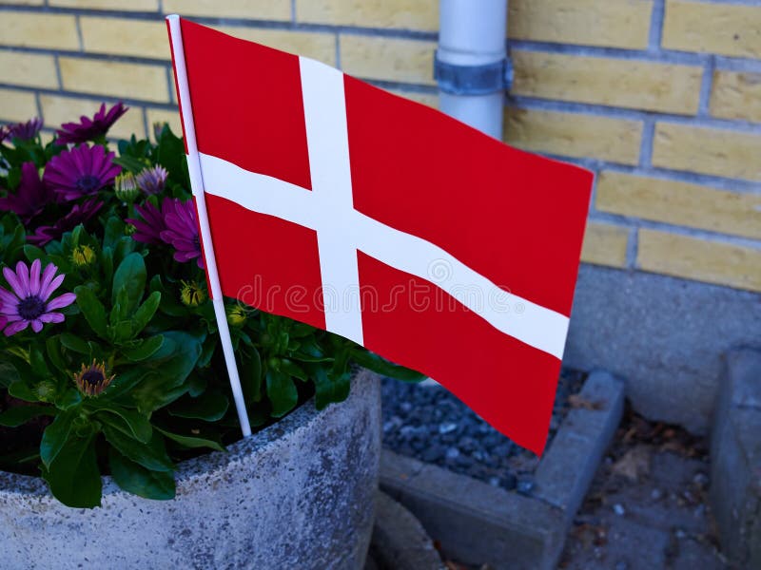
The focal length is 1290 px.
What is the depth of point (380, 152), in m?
0.851
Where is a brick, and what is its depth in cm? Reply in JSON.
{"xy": [607, 82], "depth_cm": 135.4}
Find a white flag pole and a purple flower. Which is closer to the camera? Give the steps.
White flag pole: pixel (204, 217), depth: about 92.4 cm
Purple flower: pixel (80, 171), depth: about 106.8 cm
Depths: 92.4 < 106.8
Answer: white flag pole
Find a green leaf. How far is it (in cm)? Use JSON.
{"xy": [166, 371], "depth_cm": 92.4}
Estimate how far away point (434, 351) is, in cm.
90.6
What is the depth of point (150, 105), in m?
1.683
